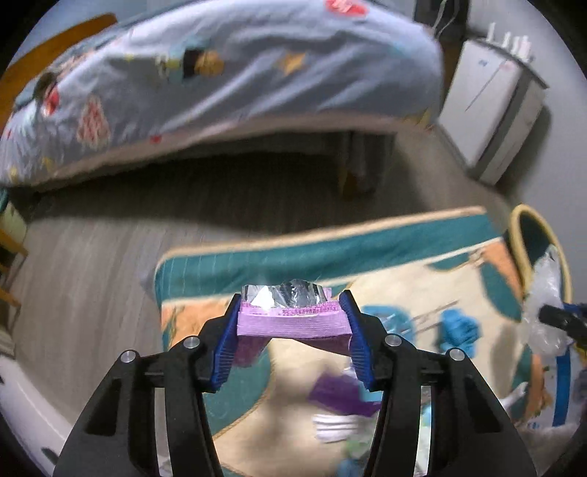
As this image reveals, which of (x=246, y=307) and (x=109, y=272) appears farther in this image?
(x=109, y=272)

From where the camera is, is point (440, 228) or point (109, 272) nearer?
point (440, 228)

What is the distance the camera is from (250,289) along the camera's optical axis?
4.27 inches

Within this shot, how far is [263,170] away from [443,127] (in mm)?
913

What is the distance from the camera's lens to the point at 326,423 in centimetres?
14.5

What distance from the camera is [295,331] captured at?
87mm

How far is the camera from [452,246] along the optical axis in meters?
0.264

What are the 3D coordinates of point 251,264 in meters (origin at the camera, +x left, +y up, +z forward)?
(0.044, -0.023, 0.235)

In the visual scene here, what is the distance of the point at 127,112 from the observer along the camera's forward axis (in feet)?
1.129

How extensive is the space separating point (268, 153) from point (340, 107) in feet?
1.408

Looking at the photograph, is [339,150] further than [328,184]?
No

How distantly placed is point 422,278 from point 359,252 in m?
0.088

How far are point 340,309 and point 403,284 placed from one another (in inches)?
7.02

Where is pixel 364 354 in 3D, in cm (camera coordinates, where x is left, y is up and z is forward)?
(-2.5, -3.9, 7.0)

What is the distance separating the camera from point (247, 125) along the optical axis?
0.363m

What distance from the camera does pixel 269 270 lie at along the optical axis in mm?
235

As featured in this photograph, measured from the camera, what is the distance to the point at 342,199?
1.988 ft

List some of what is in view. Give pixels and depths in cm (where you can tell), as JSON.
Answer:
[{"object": "pink snack wrapper", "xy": [292, 323], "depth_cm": 8.9}, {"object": "rug", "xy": [404, 279], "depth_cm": 24.2}, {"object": "purple scrap", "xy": [338, 393], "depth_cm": 15.8}, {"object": "white appliance", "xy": [492, 109]}, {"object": "patterned blue quilt", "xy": [239, 73], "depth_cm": 30.7}]
